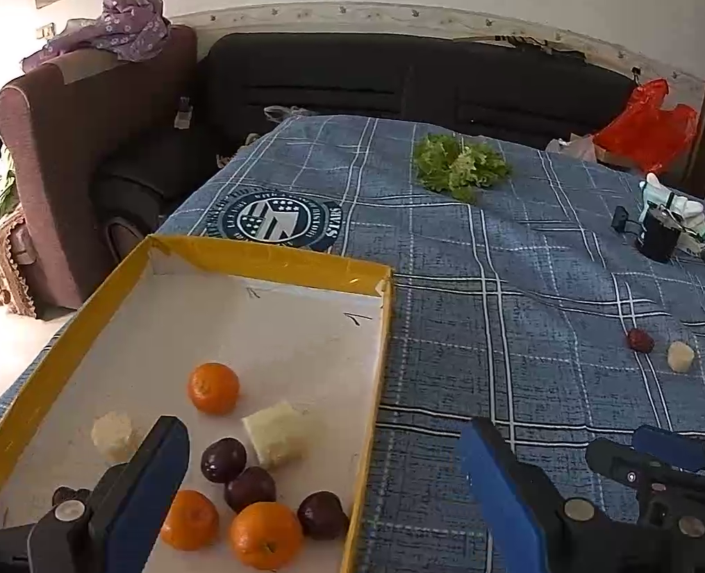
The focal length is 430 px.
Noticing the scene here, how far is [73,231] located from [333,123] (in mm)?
1028

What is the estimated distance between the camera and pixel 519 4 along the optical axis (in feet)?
4.40

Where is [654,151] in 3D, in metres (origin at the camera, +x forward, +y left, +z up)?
(1.027, -0.935, 0.425)

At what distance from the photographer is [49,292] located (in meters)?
1.33

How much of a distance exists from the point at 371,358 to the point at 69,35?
1.47 meters

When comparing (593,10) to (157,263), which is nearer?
(157,263)

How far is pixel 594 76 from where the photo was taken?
129.8cm

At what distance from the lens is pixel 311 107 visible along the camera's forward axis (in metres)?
1.50

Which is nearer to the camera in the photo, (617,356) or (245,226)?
(617,356)

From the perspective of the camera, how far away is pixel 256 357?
0.31m

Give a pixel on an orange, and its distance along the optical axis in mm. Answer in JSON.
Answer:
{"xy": [187, 521], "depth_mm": 186}

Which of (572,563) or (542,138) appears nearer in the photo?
(572,563)

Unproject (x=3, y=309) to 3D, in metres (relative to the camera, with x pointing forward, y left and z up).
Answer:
(1.395, 1.504, -0.079)

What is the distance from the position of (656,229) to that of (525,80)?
116.4 centimetres

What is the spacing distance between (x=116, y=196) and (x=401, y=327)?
4.037 ft

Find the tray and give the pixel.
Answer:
(368, 387)

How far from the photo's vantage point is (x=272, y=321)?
345mm

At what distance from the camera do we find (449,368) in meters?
0.32

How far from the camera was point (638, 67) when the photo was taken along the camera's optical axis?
132.1 cm
